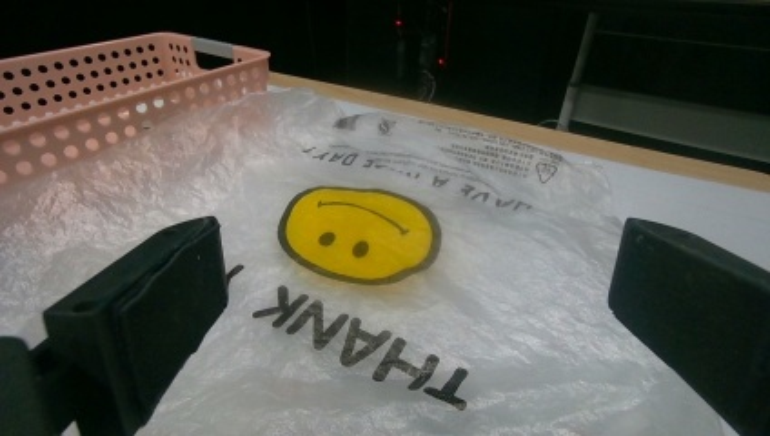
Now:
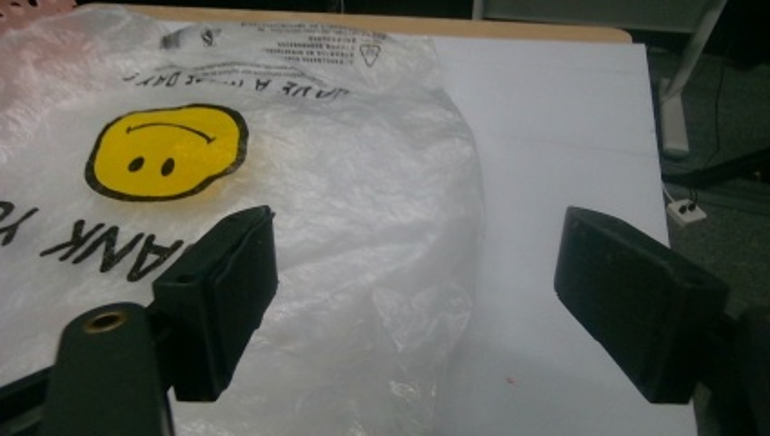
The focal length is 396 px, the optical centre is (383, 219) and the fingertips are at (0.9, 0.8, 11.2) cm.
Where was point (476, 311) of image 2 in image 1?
out of view
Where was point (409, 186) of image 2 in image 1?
[609, 320]
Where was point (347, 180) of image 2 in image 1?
[543, 300]
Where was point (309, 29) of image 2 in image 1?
[487, 139]
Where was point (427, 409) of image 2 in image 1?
out of view
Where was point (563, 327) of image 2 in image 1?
out of view
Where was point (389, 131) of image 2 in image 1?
[586, 259]
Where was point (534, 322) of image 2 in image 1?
out of view
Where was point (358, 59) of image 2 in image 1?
[533, 174]
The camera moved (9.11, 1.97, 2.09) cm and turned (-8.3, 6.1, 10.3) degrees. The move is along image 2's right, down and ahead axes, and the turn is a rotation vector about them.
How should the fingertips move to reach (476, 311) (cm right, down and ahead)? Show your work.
In image 1: out of view, so can't triangulate
Depth by eye ≈ 16.3 cm
Right of the camera = (x - centre x) * depth / focal length = (476 - 383) * 16.3 / 396 = 3.8 cm
Down from the camera = (y - centre y) * depth / focal length = (311 - 219) * 16.3 / 396 = 3.8 cm
From the fingertips = (right, down, depth) - fingertips = (3.8, 3.8, 16.3) - (0.9, 0.8, 11.2) = (2.9, 3.0, 5.1) cm
Would closing now pinch that exact spot? no
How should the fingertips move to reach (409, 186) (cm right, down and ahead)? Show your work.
In image 1: (609, 320)
Lens distortion: small
Corrected for the turn = (609, 320) rotated by (8.3, -6.1, -10.3) degrees = (561, 222)
Parallax in x = 561 - 409 = 152 px
Pixels from centre = 561 - 383 = 178 px
Depth = (focal length * move right - pixels from centre * move ahead) / parallax = (396 * 9.11 - 178 * 2.09) / 152 = (3607.56 - 372.02) / 152 = 3235.54 / 152 = 21.3 cm
Right of the camera = (x - centre x) * depth / focal length = (409 - 383) * 21.3 / 396 = 1.4 cm
Down from the camera = (y - centre y) * depth / focal length = (186 - 219) * 21.3 / 396 = -1.8 cm
From the fingertips = (right, down, depth) - fingertips = (1.4, -1.8, 21.3) - (0.9, 0.8, 11.2) = (0.5, -2.6, 10.1) cm
Would closing now pinch that exact spot? no
